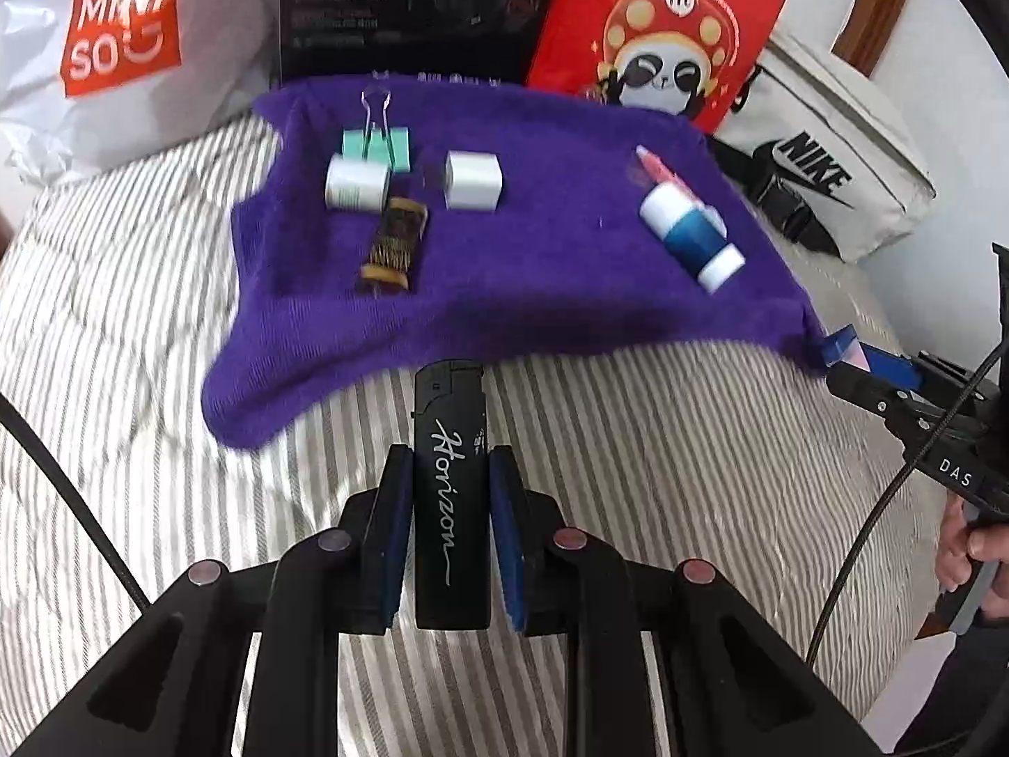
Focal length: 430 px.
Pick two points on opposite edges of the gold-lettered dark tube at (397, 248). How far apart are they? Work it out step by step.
Actual size ≈ 2.2 cm
Opposite edges: (372, 242), (415, 253)
Size in pixels = sqrt((415 - 372)^2 + (253 - 242)^2) = 44 px
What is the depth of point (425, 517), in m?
0.110
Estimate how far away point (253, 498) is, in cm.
15.1
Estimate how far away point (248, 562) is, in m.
0.138
